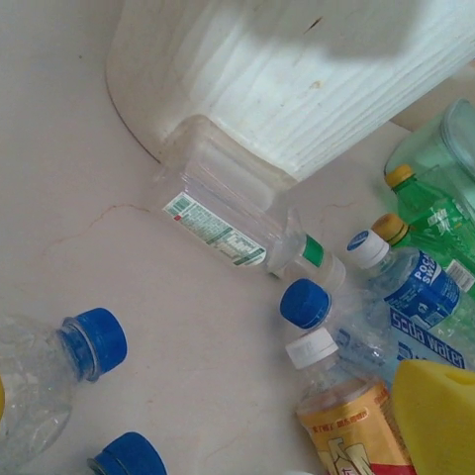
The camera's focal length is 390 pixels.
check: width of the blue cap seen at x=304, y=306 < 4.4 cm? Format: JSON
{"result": true}
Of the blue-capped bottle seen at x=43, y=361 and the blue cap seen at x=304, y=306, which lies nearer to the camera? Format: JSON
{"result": "blue-capped bottle"}
